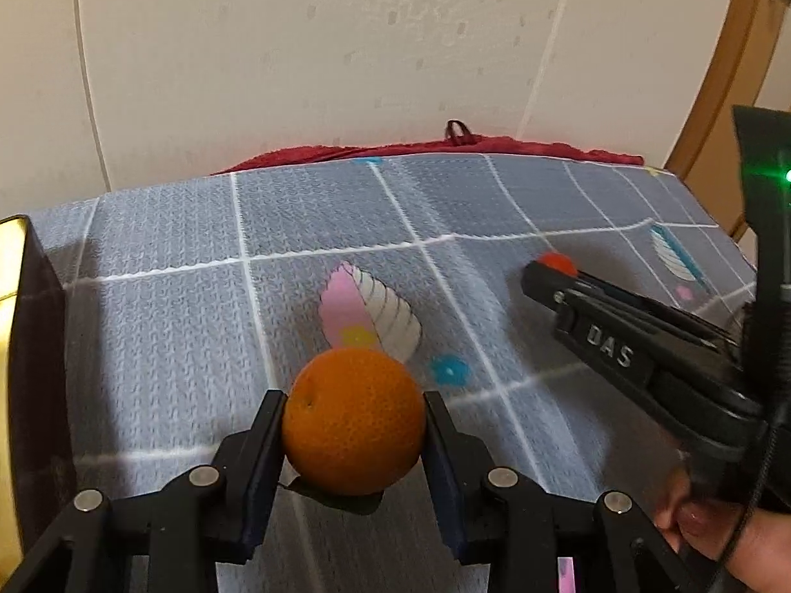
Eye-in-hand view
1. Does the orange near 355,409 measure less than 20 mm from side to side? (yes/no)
No.
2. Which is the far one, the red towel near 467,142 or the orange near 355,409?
The red towel, it's more distant.
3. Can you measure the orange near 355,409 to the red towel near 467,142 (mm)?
Estimated: 316 mm.
